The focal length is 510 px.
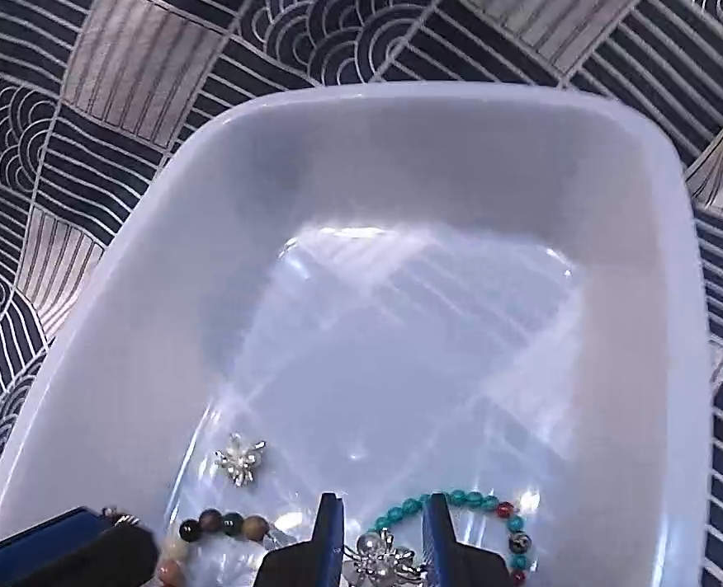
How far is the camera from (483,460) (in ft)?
0.57

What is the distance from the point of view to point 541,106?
189 mm

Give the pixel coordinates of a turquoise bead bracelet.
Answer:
[464, 499]

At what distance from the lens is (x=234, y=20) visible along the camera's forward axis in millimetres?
212

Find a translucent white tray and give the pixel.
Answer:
(83, 340)

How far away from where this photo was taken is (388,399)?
0.20m

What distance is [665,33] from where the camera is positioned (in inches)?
7.08

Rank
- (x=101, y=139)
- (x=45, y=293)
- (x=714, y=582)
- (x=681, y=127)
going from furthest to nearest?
(x=45, y=293), (x=101, y=139), (x=681, y=127), (x=714, y=582)

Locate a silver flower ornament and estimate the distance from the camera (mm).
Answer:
(385, 561), 158 mm

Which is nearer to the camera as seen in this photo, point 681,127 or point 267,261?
point 681,127

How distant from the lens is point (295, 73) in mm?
228

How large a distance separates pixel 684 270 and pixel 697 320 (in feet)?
0.06

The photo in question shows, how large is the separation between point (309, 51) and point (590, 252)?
155mm

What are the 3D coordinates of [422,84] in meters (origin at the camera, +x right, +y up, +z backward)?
(0.026, 0.093, -0.211)

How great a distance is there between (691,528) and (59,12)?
0.33 metres

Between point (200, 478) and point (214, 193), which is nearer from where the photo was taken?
point (200, 478)

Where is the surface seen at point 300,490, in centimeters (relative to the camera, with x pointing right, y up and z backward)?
(-2.4, -7.4, -18.3)

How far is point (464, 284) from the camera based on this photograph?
22.3 cm

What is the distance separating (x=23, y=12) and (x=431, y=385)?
0.931 ft

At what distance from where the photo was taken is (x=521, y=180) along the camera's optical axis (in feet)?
0.69
